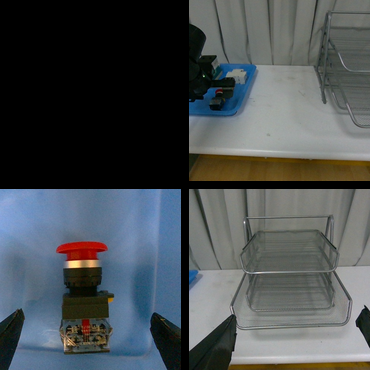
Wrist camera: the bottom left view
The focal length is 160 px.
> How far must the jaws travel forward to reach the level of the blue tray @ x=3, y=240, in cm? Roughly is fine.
6
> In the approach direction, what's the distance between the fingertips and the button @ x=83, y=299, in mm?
7
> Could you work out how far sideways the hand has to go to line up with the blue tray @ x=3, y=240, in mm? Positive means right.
-69
